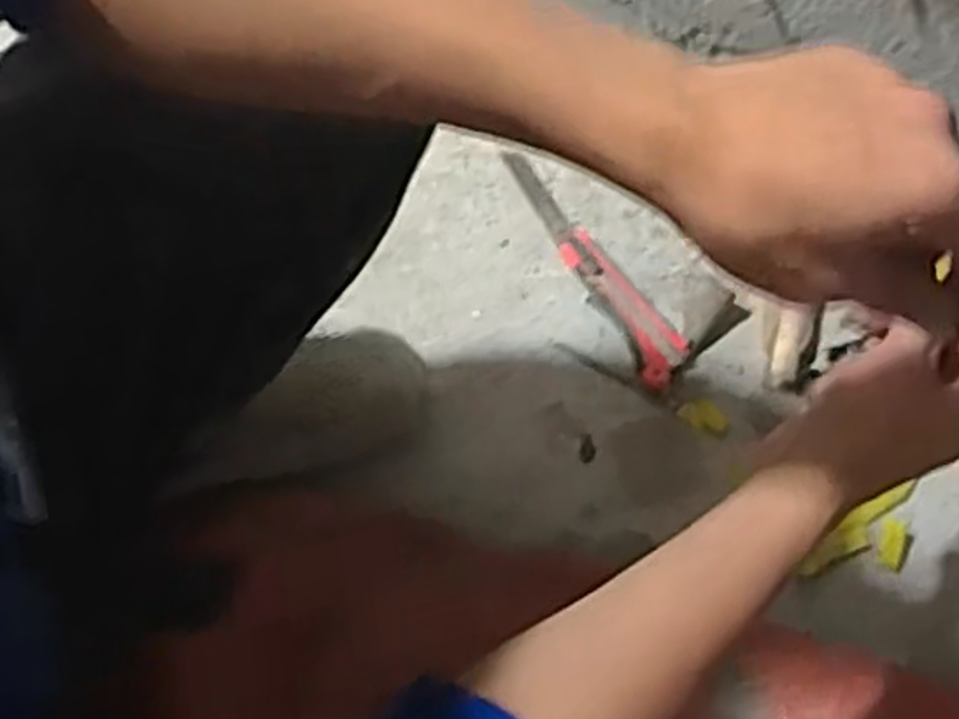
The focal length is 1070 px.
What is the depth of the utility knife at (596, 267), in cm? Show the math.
Opposite edges: (518, 153), (673, 385)
Physical size across the view ≈ 19.9 cm
Size in the image = √((673 − 518)² + (385 − 153)²) = 279 px
Distance from the camera = focal length × physical size ÷ size in the image = 1070 × 19.9 ÷ 279 = 76.3 cm
